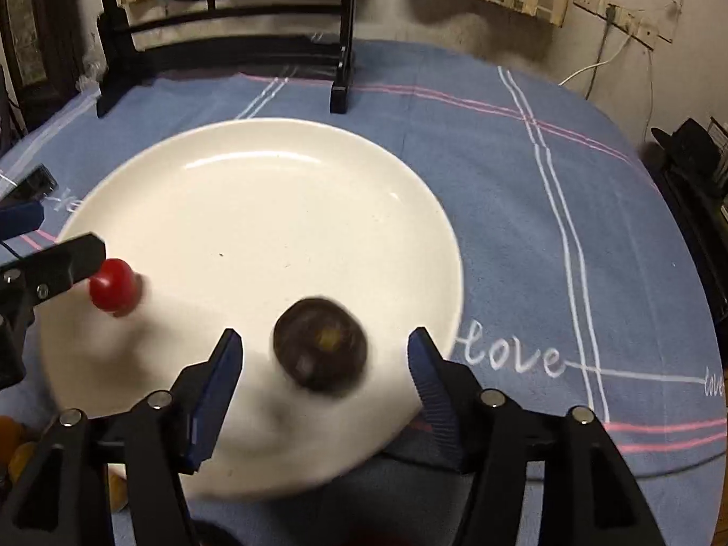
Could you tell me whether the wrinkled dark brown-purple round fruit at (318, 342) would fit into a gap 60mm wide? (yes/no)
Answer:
Yes.
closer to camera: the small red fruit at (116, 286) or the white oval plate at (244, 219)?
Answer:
The small red fruit.
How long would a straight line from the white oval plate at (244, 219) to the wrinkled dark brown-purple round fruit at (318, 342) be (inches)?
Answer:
~4.3in.
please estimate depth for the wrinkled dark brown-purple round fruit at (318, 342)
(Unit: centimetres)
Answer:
~13.9cm.
